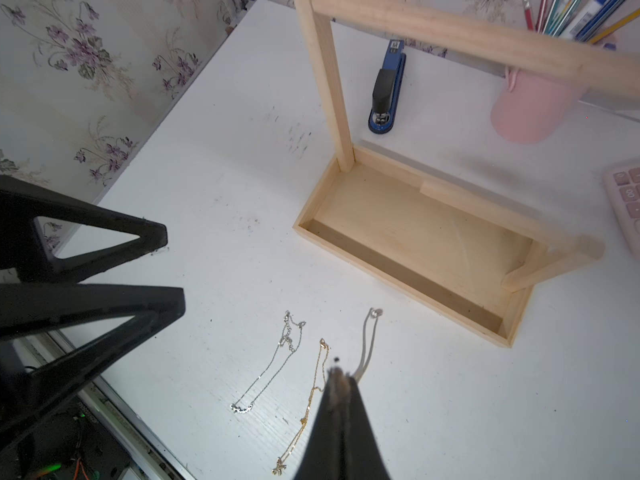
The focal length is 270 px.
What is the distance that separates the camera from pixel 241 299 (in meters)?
0.41

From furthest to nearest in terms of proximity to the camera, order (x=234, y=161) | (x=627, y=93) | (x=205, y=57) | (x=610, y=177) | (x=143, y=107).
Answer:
(x=205, y=57), (x=143, y=107), (x=234, y=161), (x=610, y=177), (x=627, y=93)

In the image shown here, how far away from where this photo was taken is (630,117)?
374 millimetres

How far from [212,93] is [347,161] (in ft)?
1.08

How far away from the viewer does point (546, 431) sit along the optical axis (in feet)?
0.94

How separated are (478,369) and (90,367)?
1.201 ft

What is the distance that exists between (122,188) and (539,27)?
2.220ft

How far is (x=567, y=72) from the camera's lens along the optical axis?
0.489ft

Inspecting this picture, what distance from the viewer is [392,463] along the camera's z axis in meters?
0.31

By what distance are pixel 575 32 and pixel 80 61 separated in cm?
73.8

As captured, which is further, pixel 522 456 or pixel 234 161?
pixel 234 161

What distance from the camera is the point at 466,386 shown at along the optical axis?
1.040 feet

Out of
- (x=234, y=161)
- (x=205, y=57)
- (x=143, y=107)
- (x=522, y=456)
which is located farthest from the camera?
(x=205, y=57)

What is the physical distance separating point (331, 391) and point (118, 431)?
0.46 m

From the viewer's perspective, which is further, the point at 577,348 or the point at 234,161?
the point at 234,161

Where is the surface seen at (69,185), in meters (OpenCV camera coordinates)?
(-0.479, -0.098, 0.548)

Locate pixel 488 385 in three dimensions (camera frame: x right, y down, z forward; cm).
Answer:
(20.3, 16.3, 31.2)

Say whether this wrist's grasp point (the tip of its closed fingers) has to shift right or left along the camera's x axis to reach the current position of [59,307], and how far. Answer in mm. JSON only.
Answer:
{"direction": "left", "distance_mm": 102}

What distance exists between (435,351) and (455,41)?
0.31m

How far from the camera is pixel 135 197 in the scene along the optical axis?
507 mm

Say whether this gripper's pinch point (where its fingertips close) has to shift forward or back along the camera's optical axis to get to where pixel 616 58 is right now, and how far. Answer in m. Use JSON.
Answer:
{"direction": "forward", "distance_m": 0.043}

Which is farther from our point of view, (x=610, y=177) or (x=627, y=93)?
(x=610, y=177)

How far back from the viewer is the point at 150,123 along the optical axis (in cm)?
61.6

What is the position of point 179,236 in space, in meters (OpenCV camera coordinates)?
(-0.232, -0.006, 0.464)

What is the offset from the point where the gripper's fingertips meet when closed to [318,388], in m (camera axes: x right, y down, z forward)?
(-0.008, 0.130, 0.258)

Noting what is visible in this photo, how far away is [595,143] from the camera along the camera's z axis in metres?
0.36

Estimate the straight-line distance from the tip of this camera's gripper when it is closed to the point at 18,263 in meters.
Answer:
0.18
